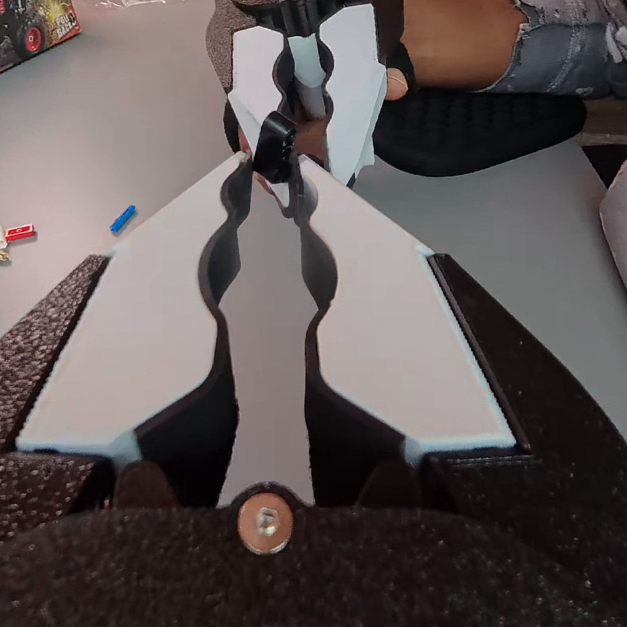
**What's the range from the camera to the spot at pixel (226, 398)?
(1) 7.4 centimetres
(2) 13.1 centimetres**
(1)

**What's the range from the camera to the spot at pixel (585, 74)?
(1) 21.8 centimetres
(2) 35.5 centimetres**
(2)

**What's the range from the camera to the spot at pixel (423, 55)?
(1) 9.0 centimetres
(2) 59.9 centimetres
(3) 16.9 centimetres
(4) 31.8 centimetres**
(4)

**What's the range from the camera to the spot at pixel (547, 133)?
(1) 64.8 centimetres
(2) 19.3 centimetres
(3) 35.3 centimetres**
(3)

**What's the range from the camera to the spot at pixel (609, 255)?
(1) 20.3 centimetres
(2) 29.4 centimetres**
(2)

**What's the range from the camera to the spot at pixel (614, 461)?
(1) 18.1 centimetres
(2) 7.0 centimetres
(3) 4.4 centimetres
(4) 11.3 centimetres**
(2)

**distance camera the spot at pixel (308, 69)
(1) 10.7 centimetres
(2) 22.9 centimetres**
(2)

